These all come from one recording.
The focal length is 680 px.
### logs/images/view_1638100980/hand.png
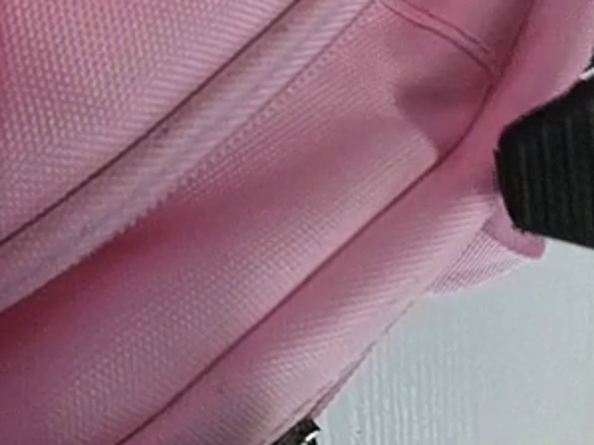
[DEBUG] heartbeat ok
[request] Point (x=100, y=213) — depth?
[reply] 3.7 inches.
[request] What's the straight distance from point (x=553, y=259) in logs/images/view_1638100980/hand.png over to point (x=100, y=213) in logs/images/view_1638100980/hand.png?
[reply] 6.9 inches.
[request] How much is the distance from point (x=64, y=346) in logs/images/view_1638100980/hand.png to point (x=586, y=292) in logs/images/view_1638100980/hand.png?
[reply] 7.8 inches.
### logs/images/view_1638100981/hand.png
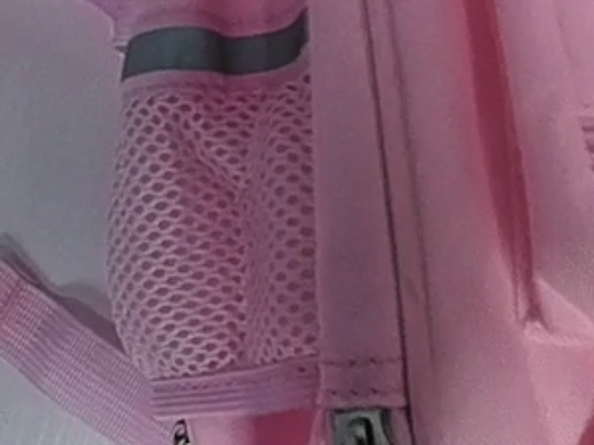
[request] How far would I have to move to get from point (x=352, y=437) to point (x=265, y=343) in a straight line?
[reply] 0.9 inches.
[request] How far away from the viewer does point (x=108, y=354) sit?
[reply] 7.9 inches.
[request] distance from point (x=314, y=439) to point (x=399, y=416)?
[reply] 0.6 inches.
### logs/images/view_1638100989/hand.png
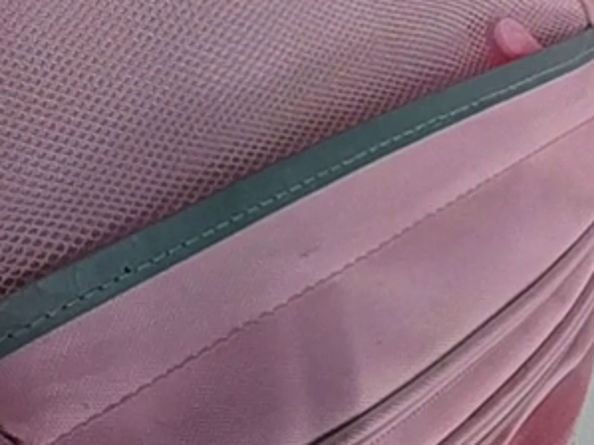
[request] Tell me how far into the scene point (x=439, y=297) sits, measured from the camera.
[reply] 6.3 inches.
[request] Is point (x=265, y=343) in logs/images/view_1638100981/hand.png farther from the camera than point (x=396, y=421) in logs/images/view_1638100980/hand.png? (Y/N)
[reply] N.
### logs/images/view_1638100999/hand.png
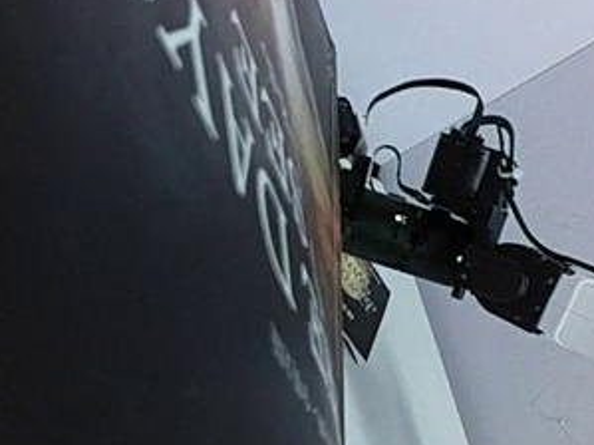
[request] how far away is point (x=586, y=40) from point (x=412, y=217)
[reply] 20.0 inches.
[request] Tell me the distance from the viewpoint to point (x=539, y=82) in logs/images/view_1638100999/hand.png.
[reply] 35.3 inches.
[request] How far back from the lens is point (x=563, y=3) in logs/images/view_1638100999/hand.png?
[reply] 30.7 inches.
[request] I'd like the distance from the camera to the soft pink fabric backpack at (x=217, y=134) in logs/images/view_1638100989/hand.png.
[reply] 5.7 inches.
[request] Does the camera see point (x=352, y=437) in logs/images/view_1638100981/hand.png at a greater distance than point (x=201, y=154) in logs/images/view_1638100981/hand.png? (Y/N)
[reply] N.
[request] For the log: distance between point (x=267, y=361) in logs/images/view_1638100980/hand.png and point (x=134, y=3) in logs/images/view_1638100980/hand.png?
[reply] 2.3 inches.
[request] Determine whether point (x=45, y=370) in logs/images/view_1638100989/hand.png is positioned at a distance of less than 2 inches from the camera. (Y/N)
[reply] N.
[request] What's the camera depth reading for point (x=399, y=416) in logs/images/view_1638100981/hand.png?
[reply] 4.0 inches.
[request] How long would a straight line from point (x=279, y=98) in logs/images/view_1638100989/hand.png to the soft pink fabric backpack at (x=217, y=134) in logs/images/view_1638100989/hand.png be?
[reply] 0.7 inches.
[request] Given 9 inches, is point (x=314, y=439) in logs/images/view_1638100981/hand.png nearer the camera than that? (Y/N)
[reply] Y.
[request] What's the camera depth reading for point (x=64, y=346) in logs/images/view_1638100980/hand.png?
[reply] 3.7 inches.
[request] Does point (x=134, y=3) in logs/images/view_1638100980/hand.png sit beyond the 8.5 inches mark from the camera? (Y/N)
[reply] N.
